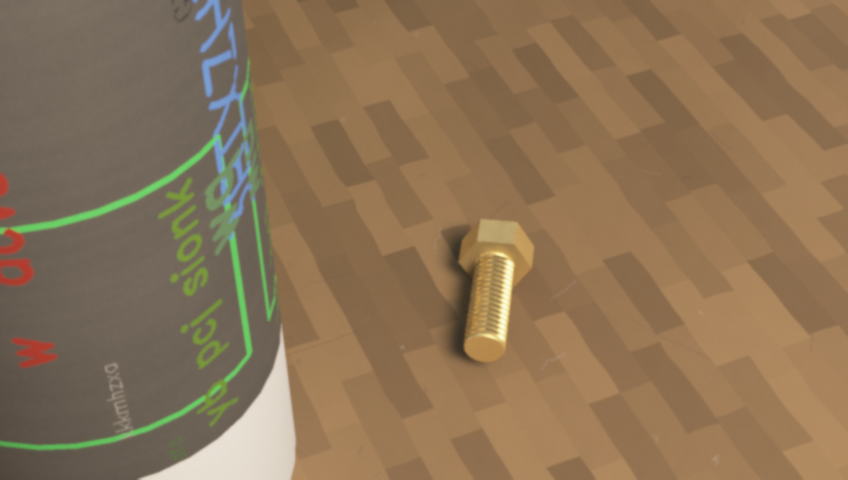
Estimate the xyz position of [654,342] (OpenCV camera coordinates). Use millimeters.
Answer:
(55, 25, 351)

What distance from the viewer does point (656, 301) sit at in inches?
14.17

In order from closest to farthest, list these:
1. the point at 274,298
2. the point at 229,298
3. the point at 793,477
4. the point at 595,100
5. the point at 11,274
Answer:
1. the point at 11,274
2. the point at 229,298
3. the point at 274,298
4. the point at 793,477
5. the point at 595,100

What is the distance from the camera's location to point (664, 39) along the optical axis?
17.15 inches

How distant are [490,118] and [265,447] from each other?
5.66 inches

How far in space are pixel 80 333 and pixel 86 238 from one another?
2.1cm

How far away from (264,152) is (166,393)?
0.484ft

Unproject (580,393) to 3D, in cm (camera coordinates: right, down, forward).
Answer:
(3.6, 3.6, 34.0)

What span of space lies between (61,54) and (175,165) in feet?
0.106

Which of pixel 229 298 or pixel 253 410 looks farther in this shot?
pixel 253 410

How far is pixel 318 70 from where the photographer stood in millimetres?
427

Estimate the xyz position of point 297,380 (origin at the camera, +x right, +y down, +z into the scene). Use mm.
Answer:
(-30, 33, 344)

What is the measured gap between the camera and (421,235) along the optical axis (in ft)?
1.239

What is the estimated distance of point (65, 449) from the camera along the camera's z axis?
0.265m

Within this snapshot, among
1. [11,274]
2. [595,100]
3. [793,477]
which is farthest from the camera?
[595,100]

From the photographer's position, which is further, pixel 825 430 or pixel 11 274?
pixel 825 430

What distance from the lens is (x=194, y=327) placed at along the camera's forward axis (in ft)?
0.848

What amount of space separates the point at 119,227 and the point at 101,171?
0.041ft

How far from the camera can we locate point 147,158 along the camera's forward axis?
22.8 centimetres

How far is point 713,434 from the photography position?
0.331m

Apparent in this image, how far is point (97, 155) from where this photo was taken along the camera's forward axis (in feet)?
0.727

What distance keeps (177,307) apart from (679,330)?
0.477ft

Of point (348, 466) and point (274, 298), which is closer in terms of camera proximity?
point (274, 298)
